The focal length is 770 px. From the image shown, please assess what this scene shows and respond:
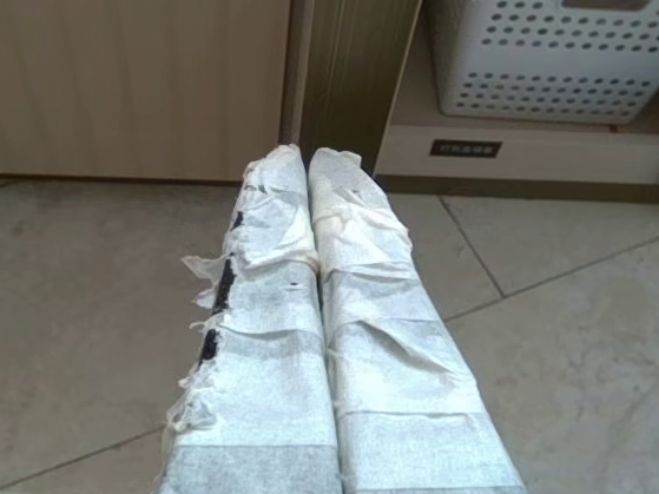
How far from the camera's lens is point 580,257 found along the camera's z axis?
35.05 inches

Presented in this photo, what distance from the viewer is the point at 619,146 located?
842 millimetres

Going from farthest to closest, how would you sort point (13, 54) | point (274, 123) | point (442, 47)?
point (442, 47) > point (274, 123) > point (13, 54)

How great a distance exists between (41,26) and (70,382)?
13.48 inches

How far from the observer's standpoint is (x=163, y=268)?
0.82m

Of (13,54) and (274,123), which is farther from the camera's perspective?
(274,123)

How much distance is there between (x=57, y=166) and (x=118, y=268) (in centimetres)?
12.8

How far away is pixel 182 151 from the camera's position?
0.78 m

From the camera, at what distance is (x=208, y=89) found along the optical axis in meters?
0.70

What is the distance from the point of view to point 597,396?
80.4cm

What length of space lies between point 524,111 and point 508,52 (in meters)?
0.10

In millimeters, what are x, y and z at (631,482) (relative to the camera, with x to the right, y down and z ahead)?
(282, 222, 760)

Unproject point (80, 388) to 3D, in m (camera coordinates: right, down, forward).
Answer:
(-0.245, 0.140, 0.735)

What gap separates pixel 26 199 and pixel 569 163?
60.7 centimetres

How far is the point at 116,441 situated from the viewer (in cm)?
71.3

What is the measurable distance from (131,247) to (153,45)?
259mm

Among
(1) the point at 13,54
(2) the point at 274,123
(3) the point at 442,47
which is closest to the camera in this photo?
(1) the point at 13,54

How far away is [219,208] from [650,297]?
48.2 cm

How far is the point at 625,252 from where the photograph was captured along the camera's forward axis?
35.46 inches

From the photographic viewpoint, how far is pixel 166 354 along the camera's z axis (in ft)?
2.52

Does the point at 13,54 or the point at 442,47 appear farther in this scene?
the point at 442,47

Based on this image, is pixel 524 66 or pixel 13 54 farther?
pixel 524 66

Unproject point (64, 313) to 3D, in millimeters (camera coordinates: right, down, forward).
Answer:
(-277, 69, 776)
